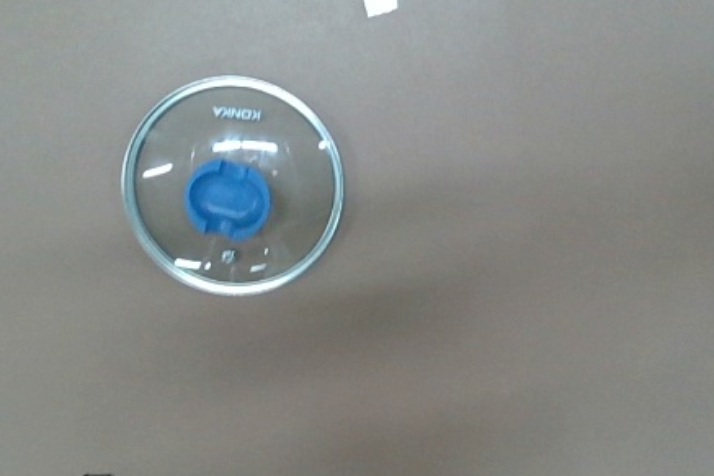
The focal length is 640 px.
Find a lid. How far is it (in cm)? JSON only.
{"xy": [232, 174], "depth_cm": 45.9}
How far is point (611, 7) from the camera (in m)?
0.48
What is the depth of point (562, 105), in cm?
50.1
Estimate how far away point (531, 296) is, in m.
0.54
